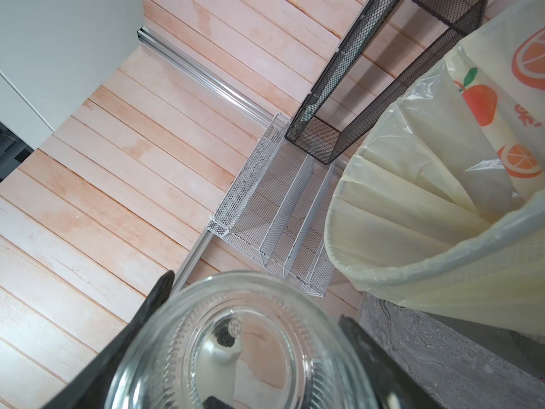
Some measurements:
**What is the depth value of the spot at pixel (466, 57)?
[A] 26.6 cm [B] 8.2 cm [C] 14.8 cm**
A

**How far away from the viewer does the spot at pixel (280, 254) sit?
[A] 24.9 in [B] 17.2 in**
A

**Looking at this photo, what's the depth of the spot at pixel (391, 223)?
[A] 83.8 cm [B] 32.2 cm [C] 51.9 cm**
B

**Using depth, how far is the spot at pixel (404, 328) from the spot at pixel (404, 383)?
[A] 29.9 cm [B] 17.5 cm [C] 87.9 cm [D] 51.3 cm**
D

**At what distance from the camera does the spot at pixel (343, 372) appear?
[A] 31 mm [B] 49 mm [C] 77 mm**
C

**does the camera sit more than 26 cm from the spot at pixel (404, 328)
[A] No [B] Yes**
B

